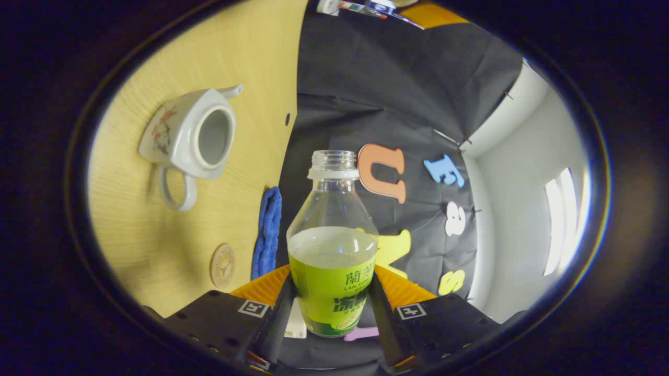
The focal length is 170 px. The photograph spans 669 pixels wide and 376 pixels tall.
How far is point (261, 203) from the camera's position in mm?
466

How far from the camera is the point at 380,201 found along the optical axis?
805 mm

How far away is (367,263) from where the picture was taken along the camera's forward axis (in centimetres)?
9.7

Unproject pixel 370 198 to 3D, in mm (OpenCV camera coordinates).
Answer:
(163, 35, 793)

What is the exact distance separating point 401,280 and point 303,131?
862 millimetres

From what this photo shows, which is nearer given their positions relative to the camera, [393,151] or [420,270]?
[420,270]

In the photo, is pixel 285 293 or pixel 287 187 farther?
pixel 287 187

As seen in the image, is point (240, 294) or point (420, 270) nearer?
point (240, 294)

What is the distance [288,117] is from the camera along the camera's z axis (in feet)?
2.21

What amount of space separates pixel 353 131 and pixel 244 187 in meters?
0.73

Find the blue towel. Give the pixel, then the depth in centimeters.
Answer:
(268, 233), 43.7 centimeters

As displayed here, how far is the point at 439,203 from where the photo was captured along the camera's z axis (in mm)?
932

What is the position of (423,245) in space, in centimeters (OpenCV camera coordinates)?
(47.2, 33.2, 78.8)

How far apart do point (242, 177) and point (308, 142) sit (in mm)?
531

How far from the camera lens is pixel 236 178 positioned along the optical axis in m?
0.30

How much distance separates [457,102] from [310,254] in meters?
1.39

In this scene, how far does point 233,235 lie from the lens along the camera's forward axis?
0.956 ft

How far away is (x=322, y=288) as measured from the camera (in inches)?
3.63
